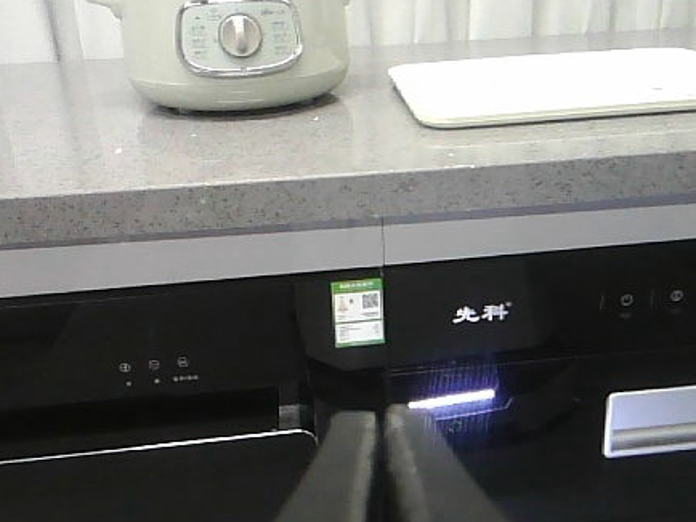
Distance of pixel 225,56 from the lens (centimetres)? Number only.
77.1
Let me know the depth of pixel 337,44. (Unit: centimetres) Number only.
84.3
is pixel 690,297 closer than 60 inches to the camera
Yes.
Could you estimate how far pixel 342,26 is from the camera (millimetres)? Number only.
854
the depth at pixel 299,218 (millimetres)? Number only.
650
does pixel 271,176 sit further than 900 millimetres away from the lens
No.
